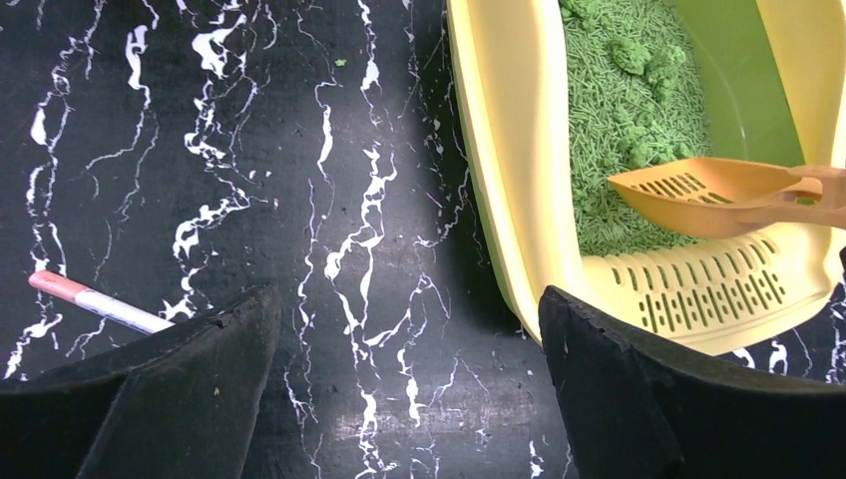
- If a vertical crop line were drawn between the pink-and-white pen at x=45, y=279 and the orange slotted scoop at x=691, y=205, which side, right or left, should you keep to retain the orange slotted scoop at x=691, y=205?
= right
- To drag a cursor across this photo from the orange slotted scoop at x=691, y=205 to the pink-and-white pen at x=45, y=279, which way would you move the mouse, left or right?
= left
- Which side of the photo, top or bottom, should a crop start from so that the pink-and-white pen at x=45, y=279 disappears before the orange slotted scoop at x=691, y=205?
= bottom
